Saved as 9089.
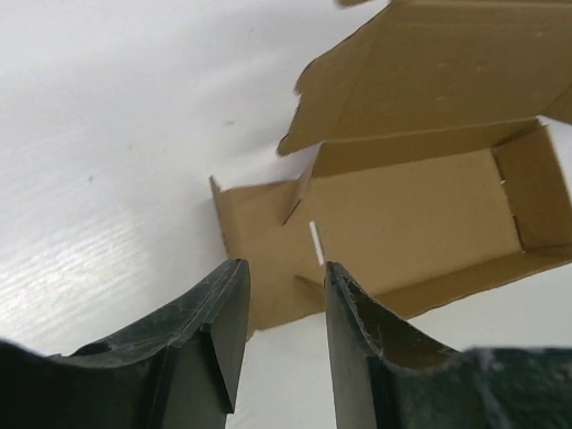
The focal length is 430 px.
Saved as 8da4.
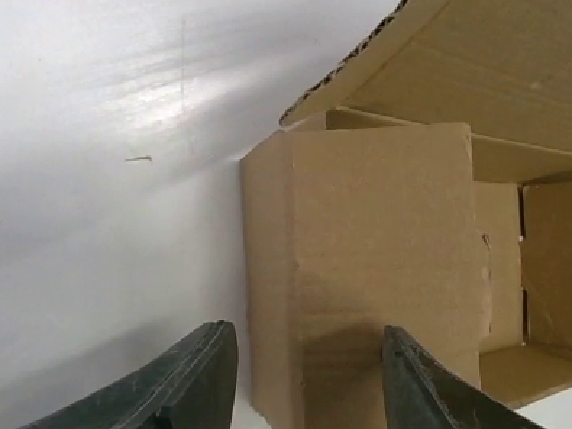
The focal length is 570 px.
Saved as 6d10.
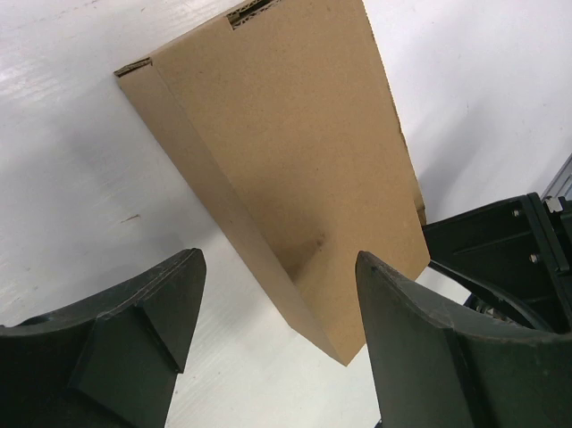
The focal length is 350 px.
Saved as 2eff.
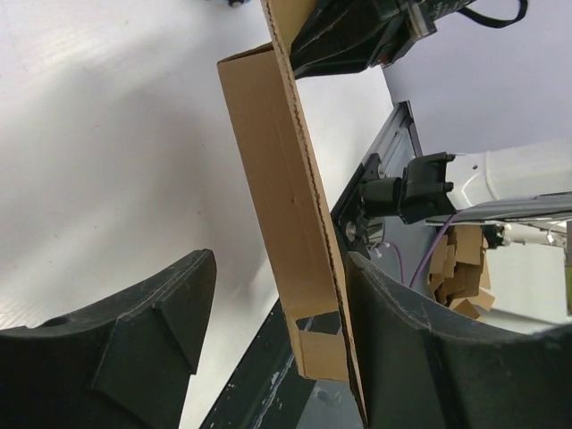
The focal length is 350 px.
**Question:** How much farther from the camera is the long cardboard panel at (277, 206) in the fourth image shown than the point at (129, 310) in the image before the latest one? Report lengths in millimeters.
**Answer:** 133 mm

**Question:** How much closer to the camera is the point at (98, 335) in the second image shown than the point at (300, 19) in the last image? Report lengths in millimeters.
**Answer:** 60 mm

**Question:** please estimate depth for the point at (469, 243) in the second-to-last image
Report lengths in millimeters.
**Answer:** 228 mm

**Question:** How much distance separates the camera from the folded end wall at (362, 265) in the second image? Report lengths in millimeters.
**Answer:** 159 mm

